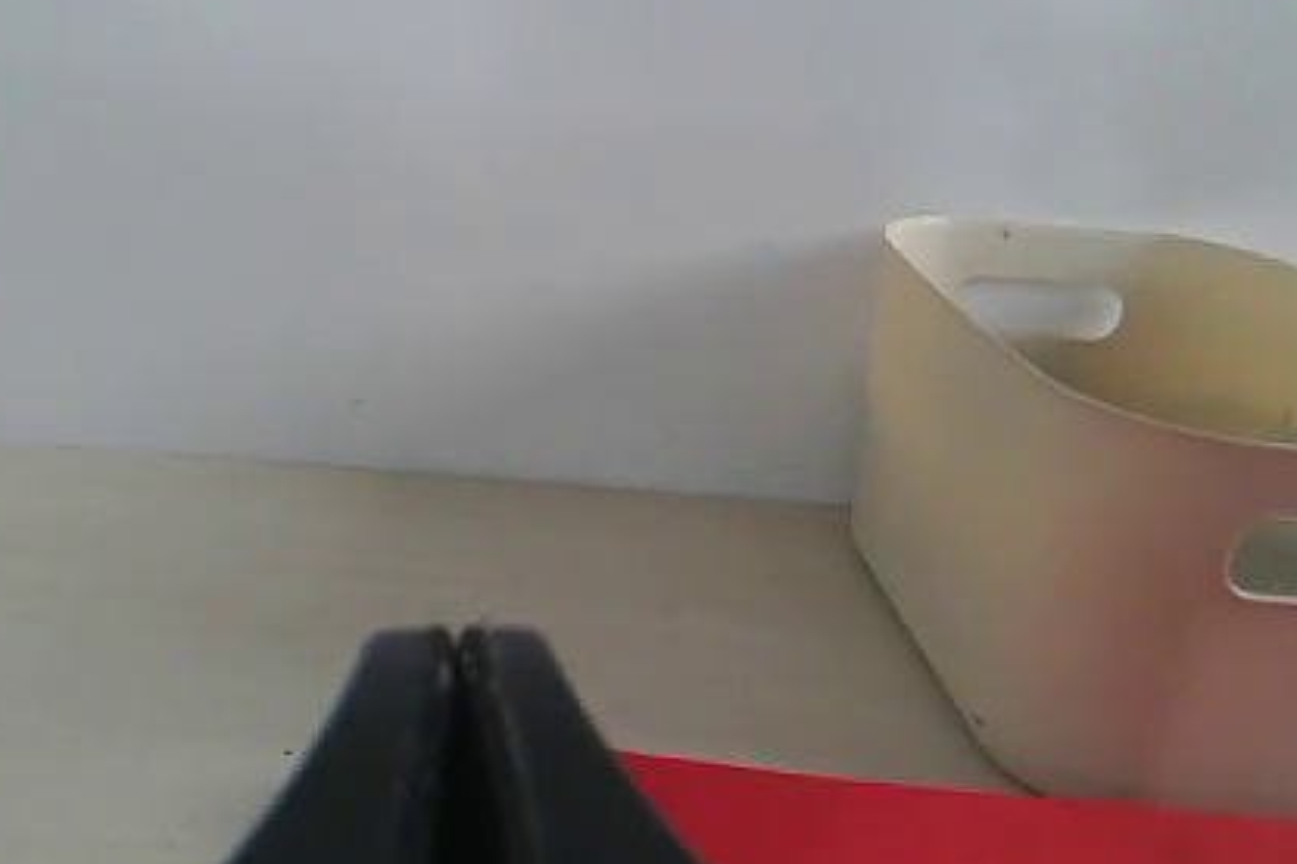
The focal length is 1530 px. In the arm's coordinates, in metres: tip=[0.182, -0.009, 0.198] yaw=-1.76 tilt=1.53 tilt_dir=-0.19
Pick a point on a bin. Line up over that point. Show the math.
Bin: at (1142, 556)
Spot straight below the gripper: below the picture
Error right in the picture ≈ 0.227 m
Error up in the picture ≈ 0.312 m
Picture right, in the arm's axes = (cos(yaw), sin(yaw)) = (cos(-1.76), sin(-1.76)) = (-0.188, -0.982)
Picture up, in the arm's axes = (-sin(yaw), cos(yaw)) = (0.982, -0.188)
Move = error right × picture right + error up × picture up = 0.227 × (-0.188, -0.982) + 0.312 × (0.982, -0.188) = (0.264, -0.282) m
Target = tip + move = (0.182, -0.009) + (0.264, -0.282) = (0.446, -0.291) m
Distance to move = √(0.264² + (-0.282)²) = 0.386 m
Lined up already (within 0.02 m)? 0.386 ≥ 0.02, so no
